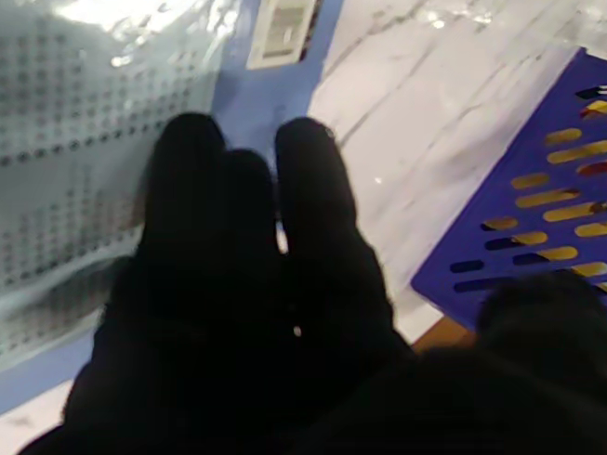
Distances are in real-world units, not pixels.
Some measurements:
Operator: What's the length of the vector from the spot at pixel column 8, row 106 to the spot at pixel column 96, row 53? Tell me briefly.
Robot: The distance is about 24 mm.
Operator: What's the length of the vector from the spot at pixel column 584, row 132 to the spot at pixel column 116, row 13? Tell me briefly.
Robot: The distance is about 432 mm.
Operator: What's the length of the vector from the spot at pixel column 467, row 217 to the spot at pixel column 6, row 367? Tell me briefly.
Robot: The distance is about 399 mm.
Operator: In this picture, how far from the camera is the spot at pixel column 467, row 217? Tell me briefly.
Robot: Its depth is about 464 mm.
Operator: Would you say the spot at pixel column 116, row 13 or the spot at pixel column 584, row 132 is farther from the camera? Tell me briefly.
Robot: Looks like the spot at pixel column 584, row 132.
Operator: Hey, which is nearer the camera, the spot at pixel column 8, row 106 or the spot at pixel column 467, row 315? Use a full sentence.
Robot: The closer one is the spot at pixel column 8, row 106.
